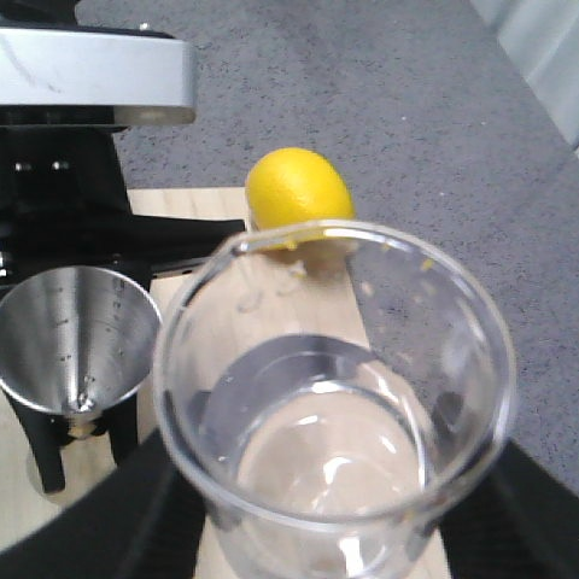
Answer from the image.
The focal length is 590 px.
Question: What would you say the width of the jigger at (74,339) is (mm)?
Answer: Somewhere near 47 mm.

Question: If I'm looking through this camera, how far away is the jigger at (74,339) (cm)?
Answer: Approximately 18.4 cm.

